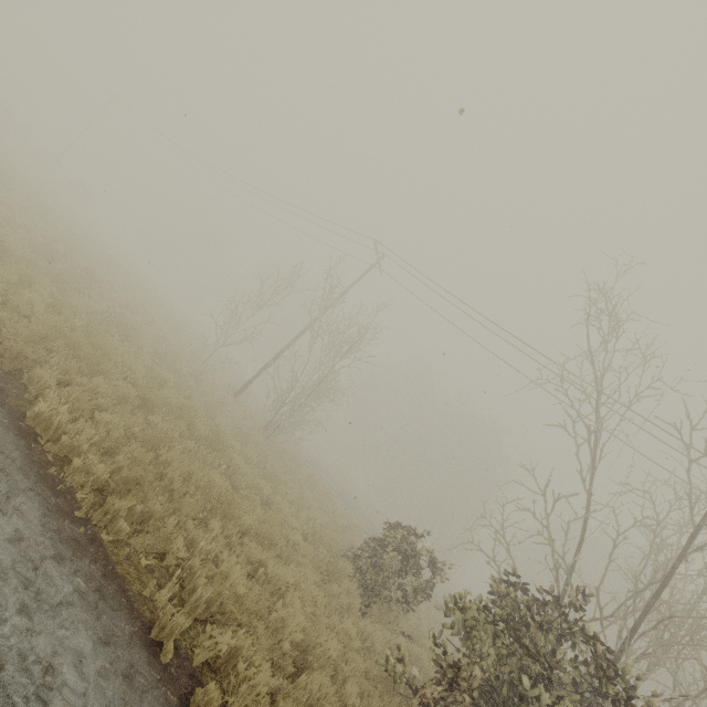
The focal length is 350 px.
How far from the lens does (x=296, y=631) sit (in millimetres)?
5203

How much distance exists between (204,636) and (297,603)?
133 centimetres

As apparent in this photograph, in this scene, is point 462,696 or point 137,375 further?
point 137,375

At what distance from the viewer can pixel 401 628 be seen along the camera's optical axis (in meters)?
10.2

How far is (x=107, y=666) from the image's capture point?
10.7ft

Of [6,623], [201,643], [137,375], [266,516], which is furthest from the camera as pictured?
[137,375]

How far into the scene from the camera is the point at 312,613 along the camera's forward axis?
648 centimetres

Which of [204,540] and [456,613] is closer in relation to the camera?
[204,540]

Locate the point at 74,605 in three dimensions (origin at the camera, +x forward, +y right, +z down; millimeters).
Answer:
(3465, -2734, 2474)

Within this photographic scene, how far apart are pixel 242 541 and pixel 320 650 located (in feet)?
7.13

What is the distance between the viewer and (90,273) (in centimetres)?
1422

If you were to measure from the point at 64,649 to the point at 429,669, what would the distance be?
28.3ft

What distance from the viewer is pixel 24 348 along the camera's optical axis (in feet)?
17.9

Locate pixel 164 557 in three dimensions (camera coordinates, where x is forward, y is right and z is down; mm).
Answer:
(4953, -2655, 2856)

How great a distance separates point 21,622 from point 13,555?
2.22 feet

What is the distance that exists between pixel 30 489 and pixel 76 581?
4.17 feet

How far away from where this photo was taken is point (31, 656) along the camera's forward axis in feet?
9.46

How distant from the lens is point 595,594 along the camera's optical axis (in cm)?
749

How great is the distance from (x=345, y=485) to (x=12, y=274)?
28.4 metres

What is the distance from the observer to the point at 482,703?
6441 mm

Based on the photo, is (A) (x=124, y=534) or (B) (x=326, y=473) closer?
(A) (x=124, y=534)

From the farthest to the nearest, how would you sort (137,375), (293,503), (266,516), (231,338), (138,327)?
(231,338) → (138,327) → (293,503) → (137,375) → (266,516)
